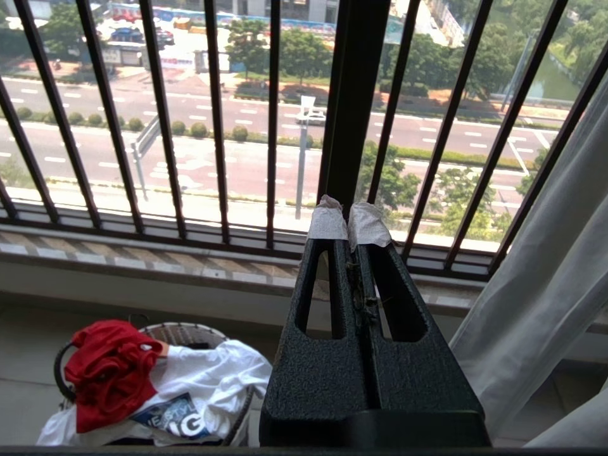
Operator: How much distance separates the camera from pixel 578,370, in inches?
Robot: 49.2 inches
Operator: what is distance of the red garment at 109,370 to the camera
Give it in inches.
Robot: 31.5 inches
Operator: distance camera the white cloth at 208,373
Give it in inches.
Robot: 34.0 inches
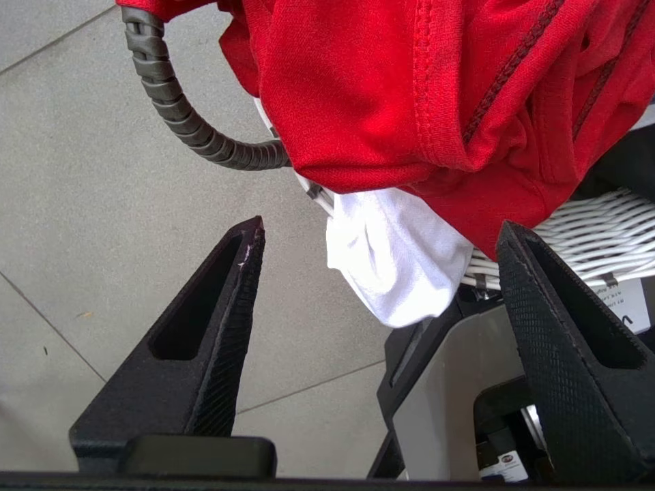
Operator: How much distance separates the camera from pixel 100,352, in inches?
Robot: 27.9 inches
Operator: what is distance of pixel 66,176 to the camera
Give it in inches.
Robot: 22.9 inches
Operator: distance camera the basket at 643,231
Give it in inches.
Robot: 11.4 inches
